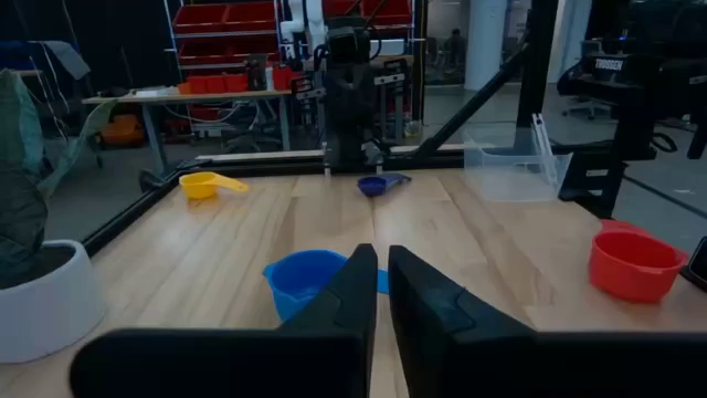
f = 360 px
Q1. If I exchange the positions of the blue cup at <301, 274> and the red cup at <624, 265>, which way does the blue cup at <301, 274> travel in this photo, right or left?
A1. right

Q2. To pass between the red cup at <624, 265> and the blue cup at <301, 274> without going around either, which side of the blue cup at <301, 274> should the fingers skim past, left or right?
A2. right

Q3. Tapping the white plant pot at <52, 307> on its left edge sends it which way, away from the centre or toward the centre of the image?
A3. toward the centre

